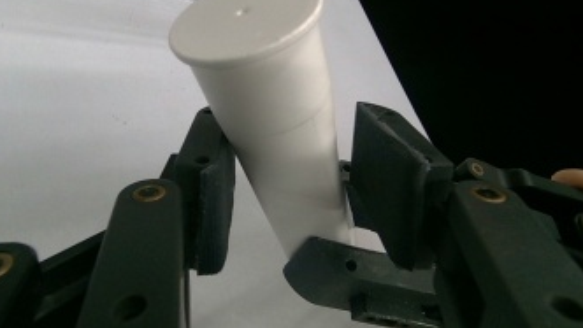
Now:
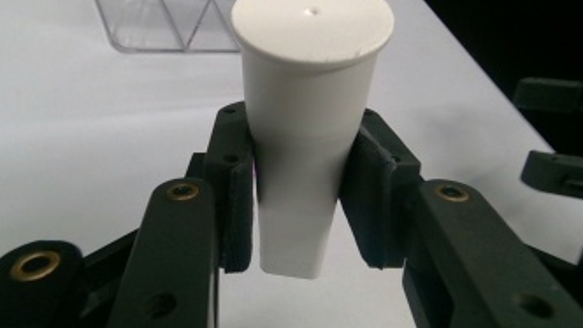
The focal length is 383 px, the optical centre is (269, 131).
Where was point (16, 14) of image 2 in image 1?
out of view
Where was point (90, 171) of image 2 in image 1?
out of view
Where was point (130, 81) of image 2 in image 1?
out of view
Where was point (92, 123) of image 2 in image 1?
out of view
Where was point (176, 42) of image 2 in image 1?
out of view
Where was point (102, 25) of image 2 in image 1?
out of view
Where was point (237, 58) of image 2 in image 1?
out of view
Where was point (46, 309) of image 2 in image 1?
on the gripper
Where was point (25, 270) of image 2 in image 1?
on the gripper
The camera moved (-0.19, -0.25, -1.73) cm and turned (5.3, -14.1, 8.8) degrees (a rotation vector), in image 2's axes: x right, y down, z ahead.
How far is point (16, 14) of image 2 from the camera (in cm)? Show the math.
In image 1: out of view, so can't triangulate
Depth ≈ 19.4 cm
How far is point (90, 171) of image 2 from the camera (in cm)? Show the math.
In image 1: out of view, so can't triangulate
Depth ≈ 16.6 cm
